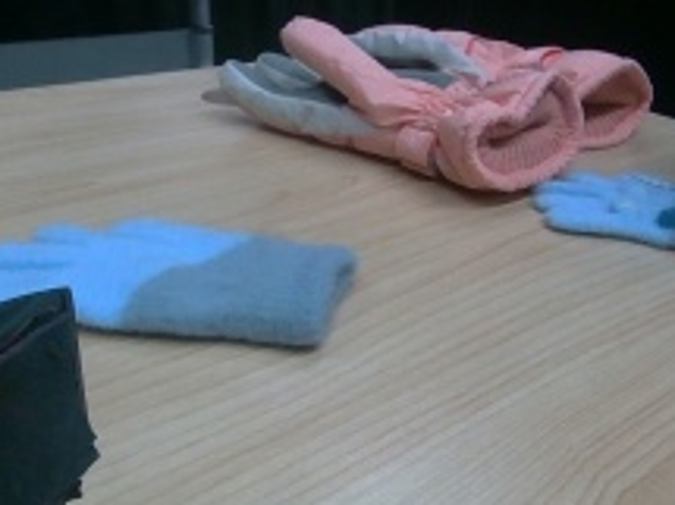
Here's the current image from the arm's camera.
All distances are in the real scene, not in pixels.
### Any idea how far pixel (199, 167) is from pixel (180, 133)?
6.1 cm

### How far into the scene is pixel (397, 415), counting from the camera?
19.4 cm

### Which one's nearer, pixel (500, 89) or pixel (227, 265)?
pixel (227, 265)

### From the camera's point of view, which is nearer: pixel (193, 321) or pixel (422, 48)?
pixel (193, 321)

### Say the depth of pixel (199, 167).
36.0 cm

